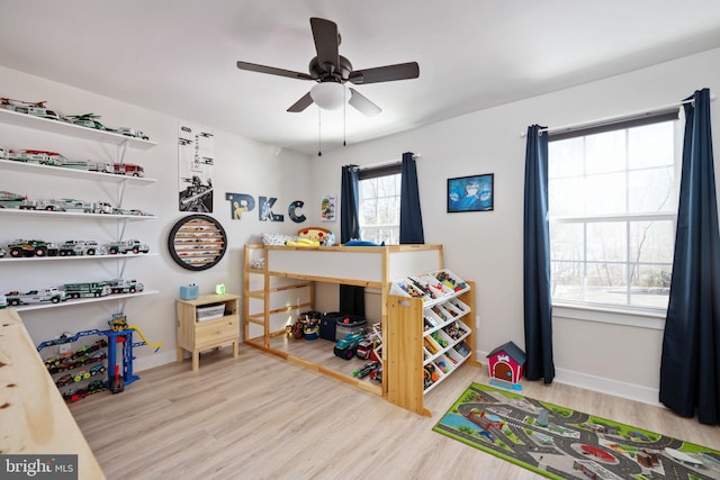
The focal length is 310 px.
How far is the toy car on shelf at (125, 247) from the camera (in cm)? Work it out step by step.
Edges: (107, 247), (148, 246)
Actual size: about 36.9 cm
Size in the image = sqrt((148 - 107)^2 + (247 - 246)^2) = 41 px
Distance from the camera = focal length * actual size / size in the image = 310 * 36.9 / 41 = 279.0 cm
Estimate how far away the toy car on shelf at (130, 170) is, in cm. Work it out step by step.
Edges: (112, 166), (144, 172)
Actual size: about 28.5 cm
Size in the image = sqrt((144 - 112)^2 + (172 - 166)^2) = 33 px
Distance from the camera = focal length * actual size / size in the image = 310 * 28.5 / 33 = 267.7 cm
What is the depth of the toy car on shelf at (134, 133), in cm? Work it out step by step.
Edges: (115, 129), (149, 138)
Actual size: about 31.1 cm
Size in the image = sqrt((149 - 115)^2 + (138 - 129)^2) = 35 px
Distance from the camera = focal length * actual size / size in the image = 310 * 31.1 / 35 = 275.5 cm
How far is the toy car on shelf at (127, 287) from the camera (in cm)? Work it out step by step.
Edges: (109, 286), (144, 285)
Actual size: about 30.5 cm
Size in the image = sqrt((144 - 109)^2 + (286 - 285)^2) = 35 px
Distance from the camera = focal length * actual size / size in the image = 310 * 30.5 / 35 = 270.1 cm
